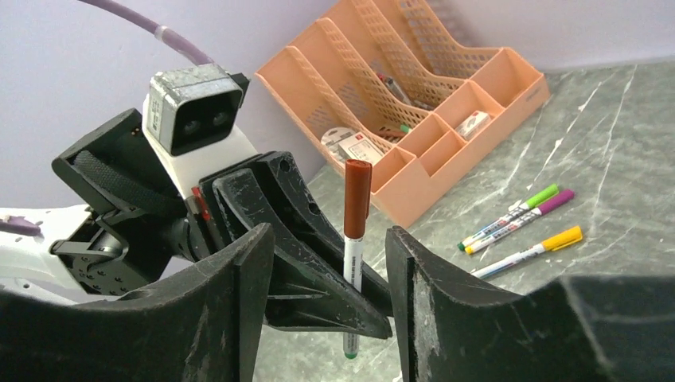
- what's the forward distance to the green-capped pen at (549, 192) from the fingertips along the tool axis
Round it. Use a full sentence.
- Measured along the approach axis, the fingertips are short of the green-capped pen by 7 inches.
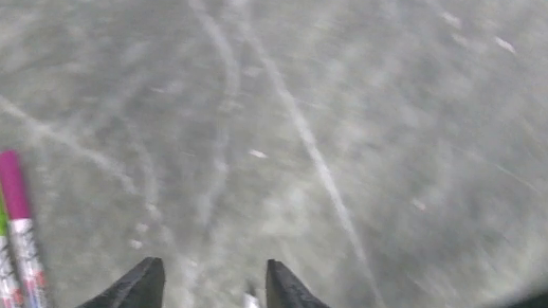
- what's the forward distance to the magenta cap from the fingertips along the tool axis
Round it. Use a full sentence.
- Measured along the approach axis, the fingertips are short of the magenta cap by 4 inches.
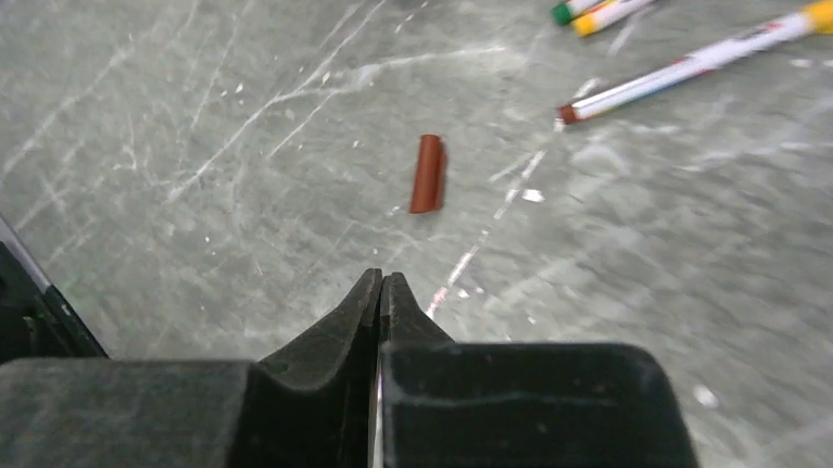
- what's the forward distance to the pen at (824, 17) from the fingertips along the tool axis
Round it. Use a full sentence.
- Measured along the approach axis, the fingertips are short of the pen at (824, 17) by 4 inches.
